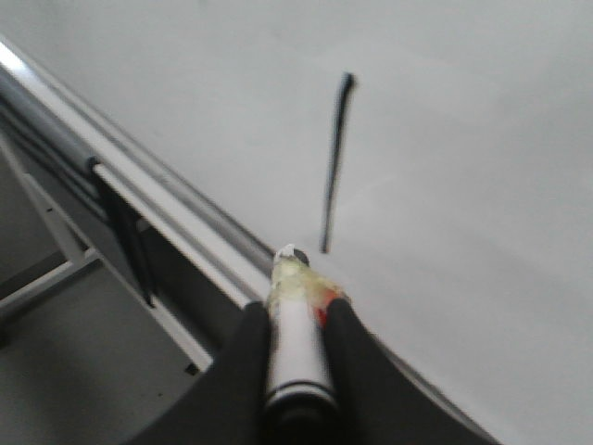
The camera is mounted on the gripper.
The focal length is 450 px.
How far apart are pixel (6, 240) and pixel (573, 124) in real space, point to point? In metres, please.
1.146m

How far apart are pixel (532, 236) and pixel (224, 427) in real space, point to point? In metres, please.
0.103m

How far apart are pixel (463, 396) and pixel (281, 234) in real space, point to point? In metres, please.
0.112m

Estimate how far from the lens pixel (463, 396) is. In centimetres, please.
19.6cm

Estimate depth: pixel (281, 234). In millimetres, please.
237mm

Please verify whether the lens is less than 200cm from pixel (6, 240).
yep

